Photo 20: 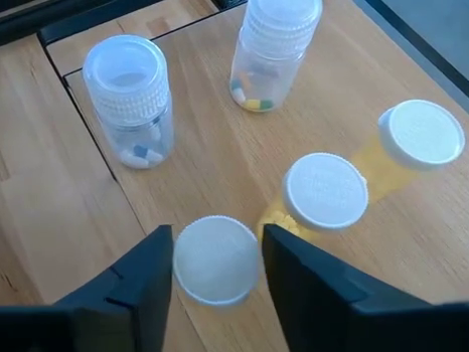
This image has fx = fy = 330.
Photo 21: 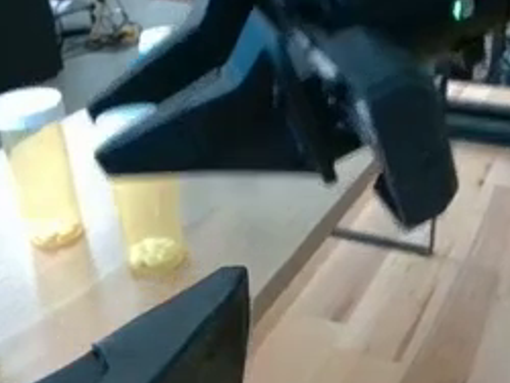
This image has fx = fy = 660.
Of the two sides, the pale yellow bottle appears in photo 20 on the right.
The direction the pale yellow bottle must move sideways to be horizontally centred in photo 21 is right.
